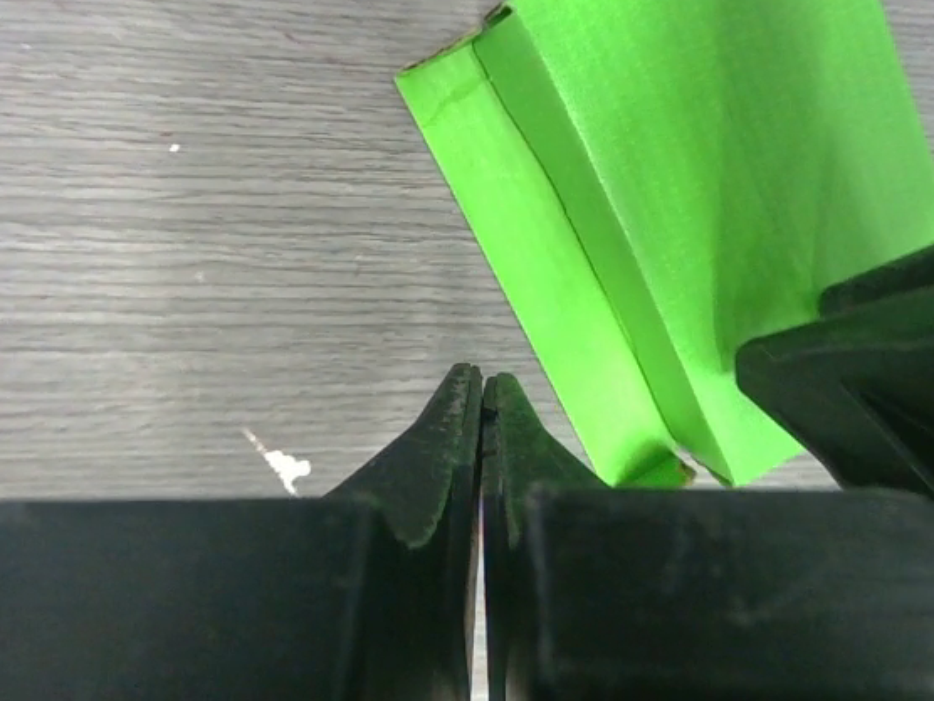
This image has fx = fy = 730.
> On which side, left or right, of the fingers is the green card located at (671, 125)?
right
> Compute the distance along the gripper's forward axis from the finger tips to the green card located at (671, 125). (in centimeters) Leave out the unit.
4.8
